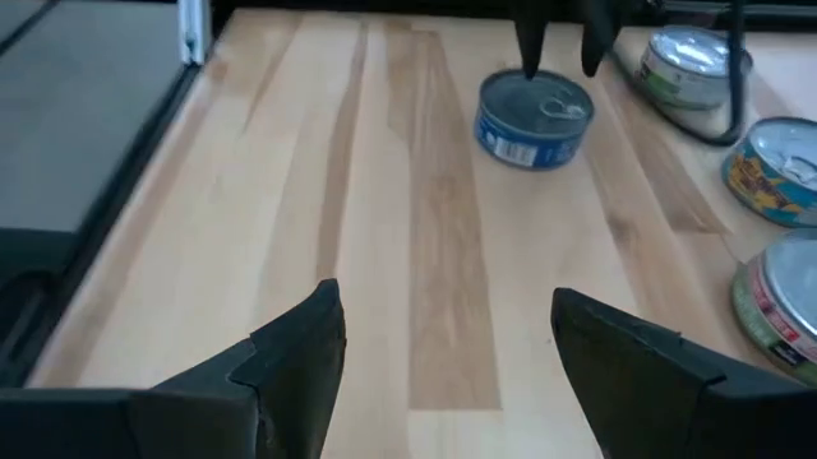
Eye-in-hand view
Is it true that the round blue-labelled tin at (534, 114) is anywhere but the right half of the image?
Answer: No.
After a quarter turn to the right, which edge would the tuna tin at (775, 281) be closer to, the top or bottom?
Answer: Bottom.
